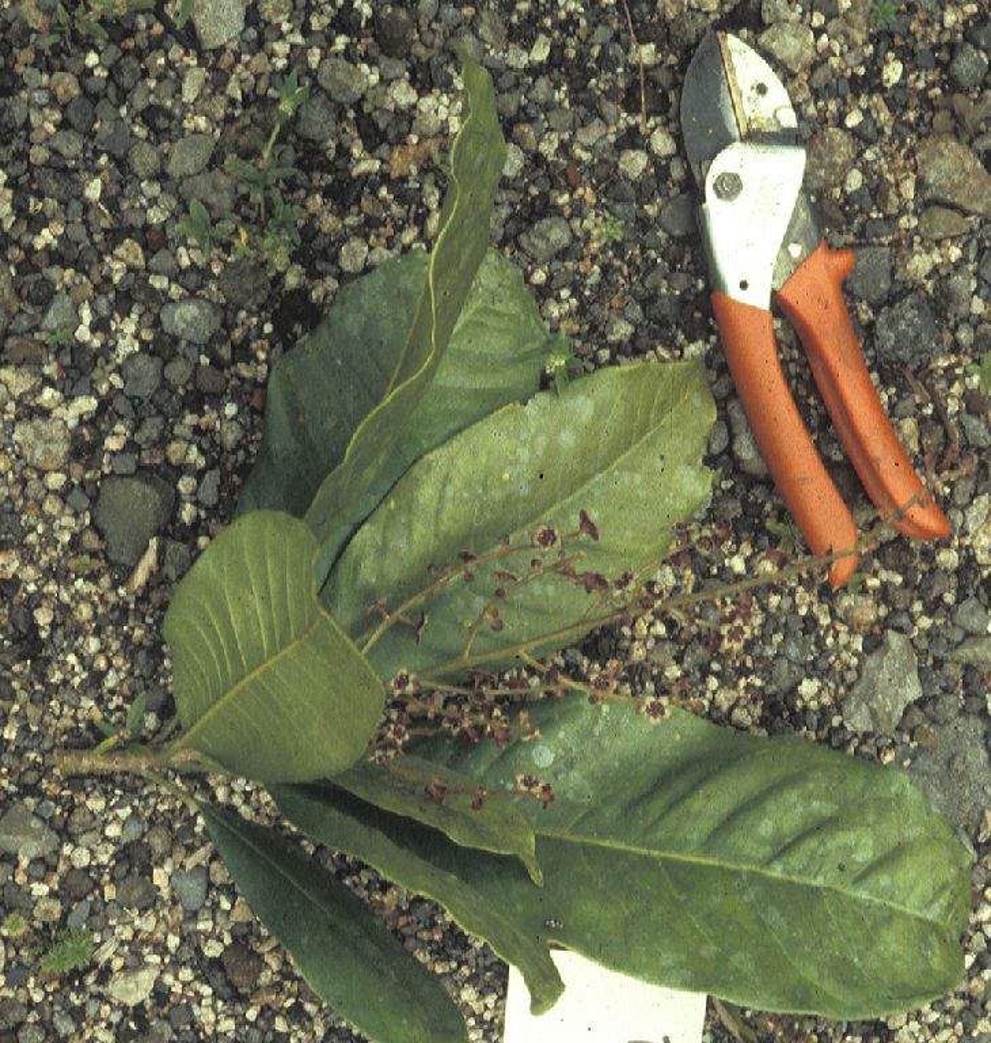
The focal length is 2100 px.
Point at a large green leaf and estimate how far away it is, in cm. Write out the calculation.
Position in the image: (724, 860)
Edges: (382, 819), (964, 925)
Apparent span = sqrt((964 - 382)**2 + (925 - 819)**2) = 592 px
Real span ~ 19.9 cm
Depth = focal length * real span / apparent span = 2100 * 19.9 / 592 = 70.6 cm
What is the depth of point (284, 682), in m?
0.616
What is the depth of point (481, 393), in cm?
74.8
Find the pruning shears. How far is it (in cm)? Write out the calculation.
Position in the image: (800, 285)
Edges: (706, 37), (853, 571)
Apparent span = sqrt((853 - 706)**2 + (571 - 37)**2) = 554 px
Real span ~ 20.3 cm
Depth = focal length * real span / apparent span = 2100 * 20.3 / 554 = 76.9 cm
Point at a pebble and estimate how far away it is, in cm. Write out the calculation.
Position in the image: (884, 686)
Edges: (862, 731), (907, 638)
Apparent span = sqrt((907 - 862)**2 + (731 - 638)**2) = 103 px
Real span ~ 4.0 cm
Depth = focal length * real span / apparent span = 2100 * 4.0 / 103 = 81.6 cm
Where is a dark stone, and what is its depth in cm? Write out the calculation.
Position in the image: (132, 514)
Edges: (110, 560), (152, 474)
Apparent span = sqrt((152 - 110)**2 + (560 - 474)**2) = 96 px
Real span ~ 3.5 cm
Depth = focal length * real span / apparent span = 2100 * 3.5 / 96 = 76.6 cm
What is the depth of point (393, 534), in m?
0.725
